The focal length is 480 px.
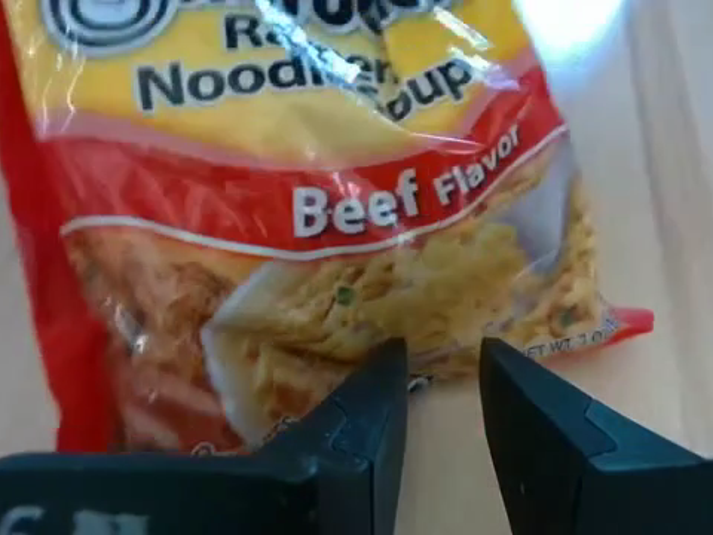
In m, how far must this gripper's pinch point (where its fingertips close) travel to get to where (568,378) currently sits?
0.04

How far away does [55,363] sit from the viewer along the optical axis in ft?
0.32

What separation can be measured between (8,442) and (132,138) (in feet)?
0.22

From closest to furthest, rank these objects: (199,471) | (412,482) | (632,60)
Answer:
(199,471) → (412,482) → (632,60)

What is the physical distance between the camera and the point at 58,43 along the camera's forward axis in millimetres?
87

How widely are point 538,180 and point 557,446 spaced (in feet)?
0.20

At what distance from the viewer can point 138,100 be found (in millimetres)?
86

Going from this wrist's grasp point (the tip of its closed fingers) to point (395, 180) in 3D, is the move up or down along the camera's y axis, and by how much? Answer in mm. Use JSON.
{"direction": "up", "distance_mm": 37}

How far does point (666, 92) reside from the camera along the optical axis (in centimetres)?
18.6

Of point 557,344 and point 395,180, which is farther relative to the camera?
point 557,344

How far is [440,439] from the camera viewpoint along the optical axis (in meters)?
0.11

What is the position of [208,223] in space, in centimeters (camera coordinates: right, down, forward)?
(-2.6, -0.8, 8.7)

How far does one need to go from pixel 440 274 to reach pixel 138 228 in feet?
0.19

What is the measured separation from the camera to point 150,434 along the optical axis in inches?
3.64

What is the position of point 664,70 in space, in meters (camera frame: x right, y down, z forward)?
(0.131, -0.084, 0.193)

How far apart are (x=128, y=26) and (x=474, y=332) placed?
0.09 metres

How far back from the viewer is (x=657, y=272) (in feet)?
0.46

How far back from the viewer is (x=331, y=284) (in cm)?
9.2

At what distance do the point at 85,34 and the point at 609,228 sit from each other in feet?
0.47

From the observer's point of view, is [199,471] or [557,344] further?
[557,344]

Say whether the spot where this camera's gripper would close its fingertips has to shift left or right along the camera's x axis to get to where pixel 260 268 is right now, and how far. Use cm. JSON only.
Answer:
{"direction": "left", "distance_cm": 3.6}

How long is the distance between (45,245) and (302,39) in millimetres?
61

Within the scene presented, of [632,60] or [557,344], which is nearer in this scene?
[557,344]

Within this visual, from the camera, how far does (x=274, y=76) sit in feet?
0.29

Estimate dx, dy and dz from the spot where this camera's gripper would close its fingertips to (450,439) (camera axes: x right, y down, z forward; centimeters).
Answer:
(0.3, 2.0, 0.3)

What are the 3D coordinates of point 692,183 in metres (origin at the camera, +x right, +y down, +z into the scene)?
(0.121, -0.030, 0.163)

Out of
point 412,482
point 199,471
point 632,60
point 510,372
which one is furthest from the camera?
point 632,60
